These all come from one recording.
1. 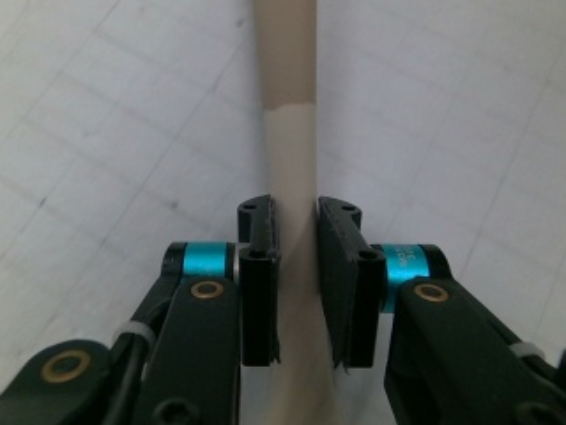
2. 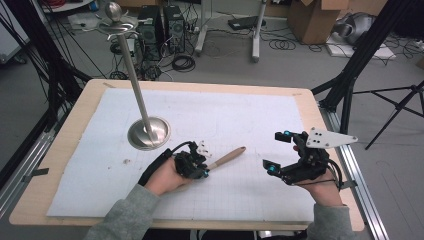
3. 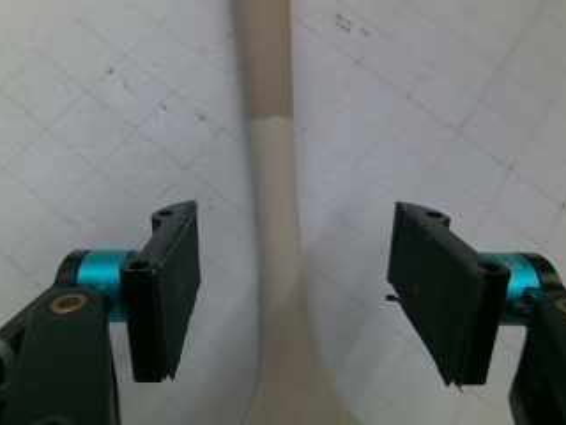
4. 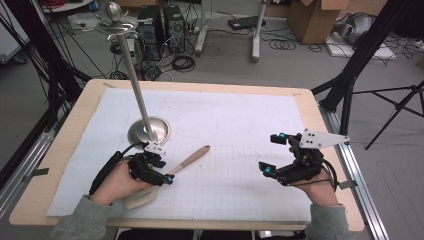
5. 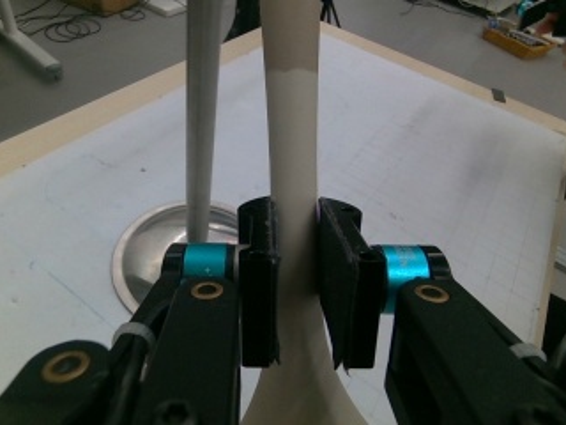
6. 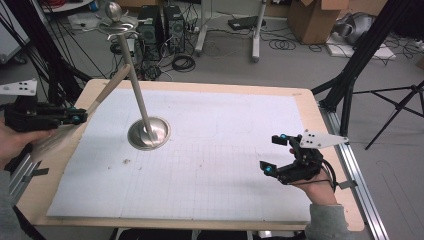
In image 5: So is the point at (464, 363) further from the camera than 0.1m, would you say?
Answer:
No.
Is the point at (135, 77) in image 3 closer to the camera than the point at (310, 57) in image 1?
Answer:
No.
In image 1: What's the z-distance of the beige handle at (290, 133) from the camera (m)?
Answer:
Approximately 0.102m.
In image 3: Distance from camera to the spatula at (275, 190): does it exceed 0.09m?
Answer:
Yes.
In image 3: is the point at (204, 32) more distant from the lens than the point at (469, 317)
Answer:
Yes.
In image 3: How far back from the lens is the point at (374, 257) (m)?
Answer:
Approximately 0.134m.
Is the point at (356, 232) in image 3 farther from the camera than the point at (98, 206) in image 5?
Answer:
No.
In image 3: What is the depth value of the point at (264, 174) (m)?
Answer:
Approximately 0.136m.
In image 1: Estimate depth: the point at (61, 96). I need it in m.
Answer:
Approximately 0.121m.
